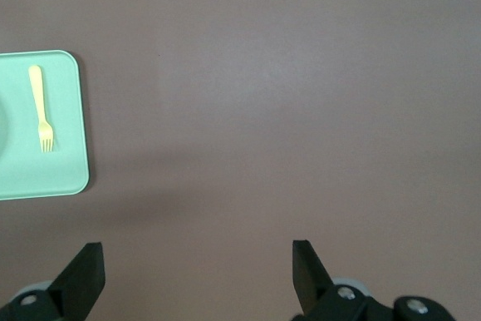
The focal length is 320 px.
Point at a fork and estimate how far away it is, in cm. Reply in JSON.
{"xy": [36, 73], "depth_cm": 57.8}
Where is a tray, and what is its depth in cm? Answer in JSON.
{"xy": [13, 170], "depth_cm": 59.2}
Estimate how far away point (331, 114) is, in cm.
60.9
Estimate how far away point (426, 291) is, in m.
0.644
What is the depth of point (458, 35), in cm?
60.6
